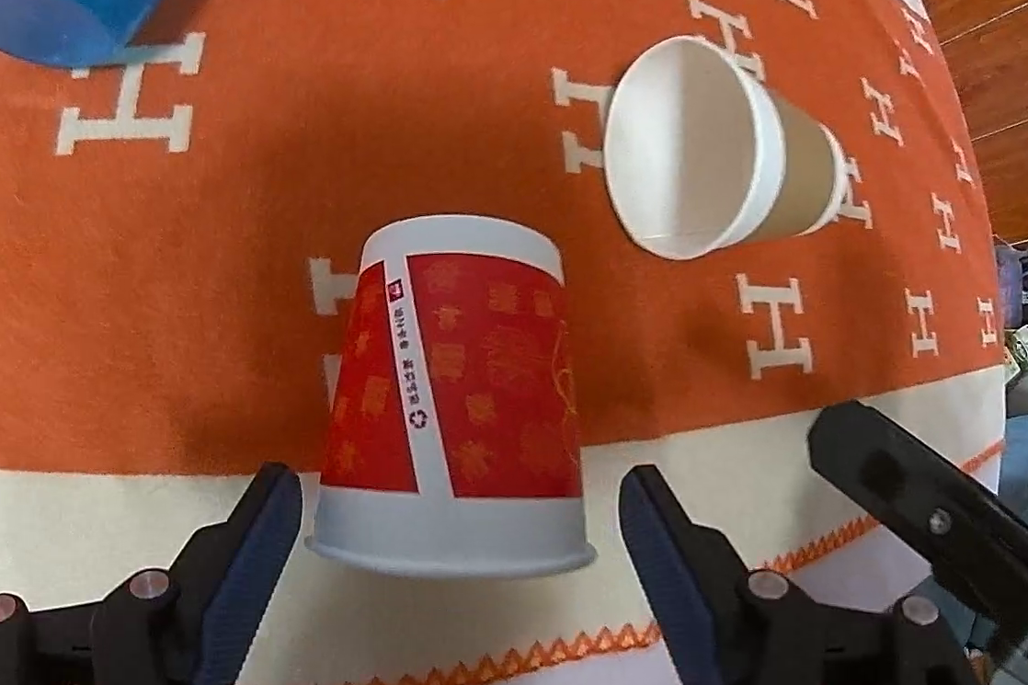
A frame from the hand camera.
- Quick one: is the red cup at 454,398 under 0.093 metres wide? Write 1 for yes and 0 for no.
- 1
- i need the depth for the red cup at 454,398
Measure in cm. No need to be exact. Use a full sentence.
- Seen from the camera, the red cup at 454,398 lies at a depth of 11 centimetres.
